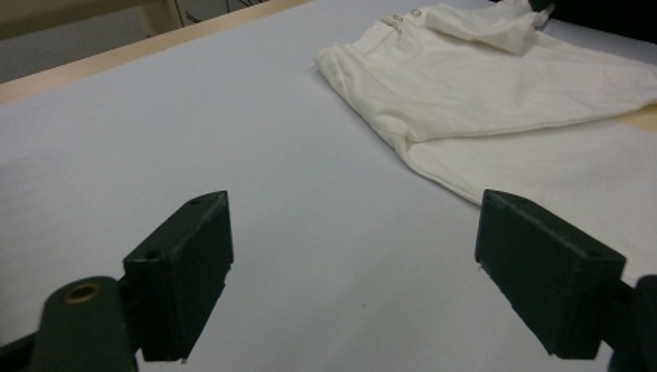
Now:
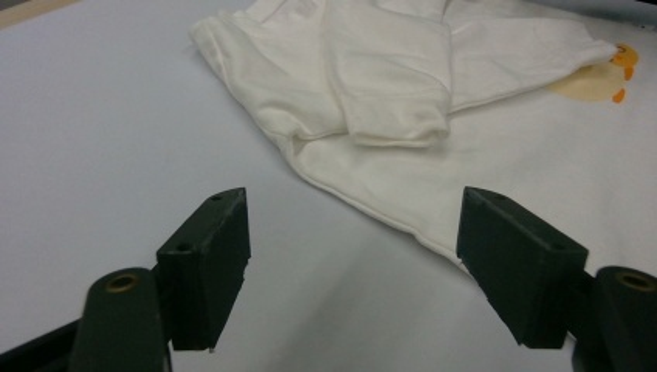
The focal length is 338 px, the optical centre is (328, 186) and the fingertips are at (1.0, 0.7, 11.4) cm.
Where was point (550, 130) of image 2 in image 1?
[621, 151]
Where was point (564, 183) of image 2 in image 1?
[635, 192]
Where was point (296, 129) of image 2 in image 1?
[407, 132]
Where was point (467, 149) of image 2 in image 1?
[547, 159]
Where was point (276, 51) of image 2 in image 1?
[382, 75]
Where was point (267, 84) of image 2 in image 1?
[382, 97]
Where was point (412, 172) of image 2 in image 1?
[502, 172]
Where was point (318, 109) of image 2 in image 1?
[425, 118]
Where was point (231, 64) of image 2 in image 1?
[352, 82]
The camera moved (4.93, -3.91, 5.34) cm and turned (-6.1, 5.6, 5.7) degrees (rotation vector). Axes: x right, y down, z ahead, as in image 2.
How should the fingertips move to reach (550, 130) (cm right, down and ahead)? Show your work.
Match in image 1: (621, 151)
Lens distortion: small
Corrected for the turn = (621, 151) rotated by (6.1, -5.6, -5.7) degrees = (566, 92)
Parallax in y = 92 − 130 = -38 px
Pixels from centre = 92 − 186 = -94 px
Depth = (focal length × move down − pixels from centre × move ahead) ÷ parallax = (338 × (-3.91) − (-94) × 5.34) ÷ (-38) = (-1321.58 − (-501.96)) ÷ (-38) = -819.62 ÷ (-38) = 21.6 cm
Right of the camera ≈ 14.4 cm
Down from the camera ≈ -3.6 cm
From the fingertips = (right, down, depth) − fingertips = (14.4, -3.6, 21.6) − (1.0, 0.7, 11.4) = (13.4, -4.3, 10.2) cm
Is that point where the fingertips would close? no
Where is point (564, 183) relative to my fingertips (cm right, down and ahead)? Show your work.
Match in image 1: (635, 192)
Lens distortion: small
Corrected for the turn = (635, 192) rotated by (6.1, -5.6, -5.7) degrees = (579, 130)
Parallax in y = 130 − 183 = -53 px
Pixels from centre = 130 − 186 = -56 px
Depth = (focal length × move down − pixels from centre × move ahead) ÷ parallax = (338 × (-3.91) − (-56) × 5.34) ÷ (-53) = (-1321.58 − (-299.04)) ÷ (-53) = -1022.54 ÷ (-53) = 19.3 cm
Right of the camera ≈ 13.7 cm
Down from the camera ≈ -0.2 cm
From the fingertips = (right, down, depth) − fingertips = (13.7, -0.2, 19.3) − (1.0, 0.7, 11.4) = (12.7, -0.9, 7.9) cm
Is that point where the fingertips would close? no
